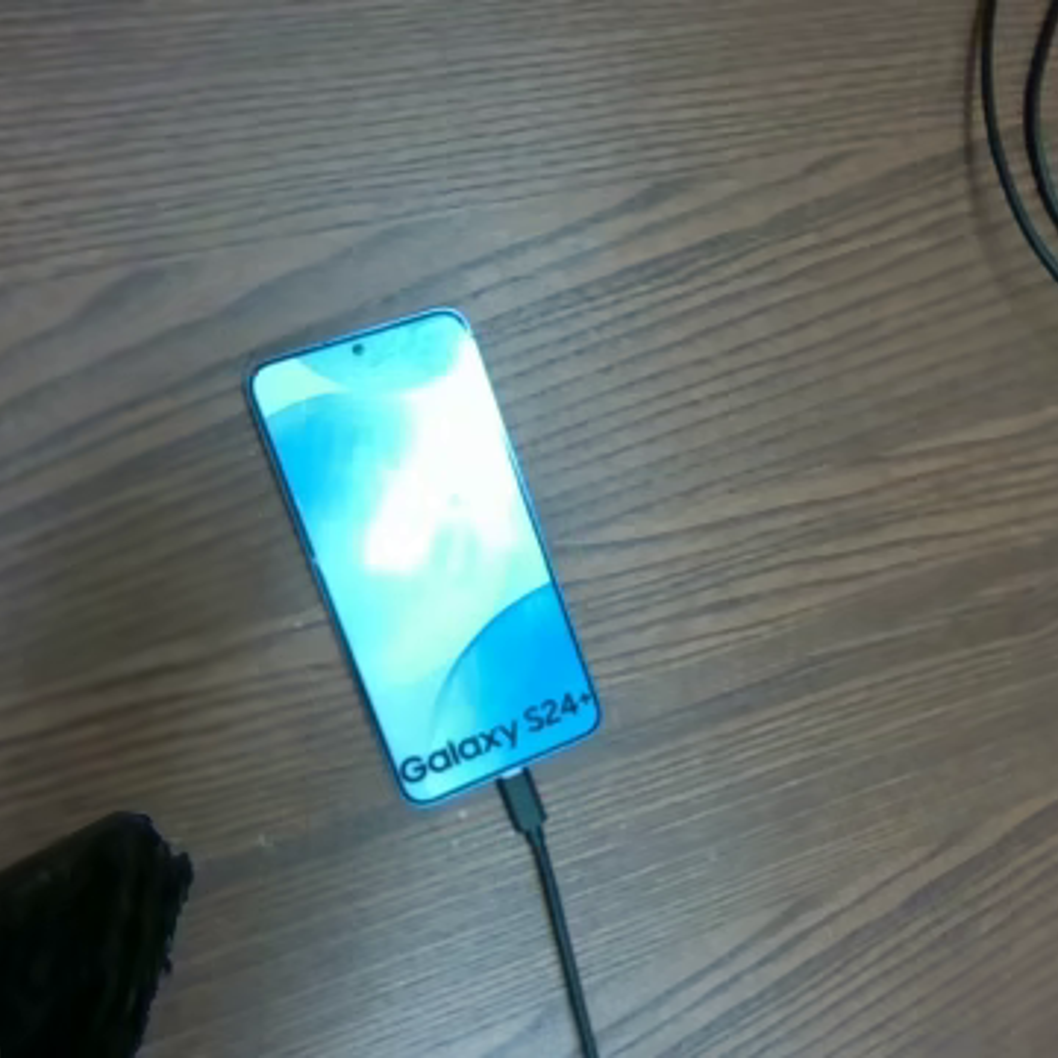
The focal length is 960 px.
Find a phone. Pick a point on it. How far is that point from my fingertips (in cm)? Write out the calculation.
Where the fingertips would meet: pixel (627, 869), depth ≈ 9.5 cm
Phone: pixel (377, 407), depth ≈ 31.6 cm
Forward = object depth - fingertip depth = 31.6 - 9.5 = 22.1 cm
Right of the fingertips ≈ -8.5 cm
Down from the fingertips ≈ -7.5 cm
Straight-line distance = sqrt(forward^2 + right^2 + down^2) = sqrt(22.1^2 + (-8.5)^2 + (-7.5)^2) = 24.8 cm
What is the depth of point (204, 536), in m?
0.308
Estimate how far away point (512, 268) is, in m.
0.337
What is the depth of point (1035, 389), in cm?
40.8
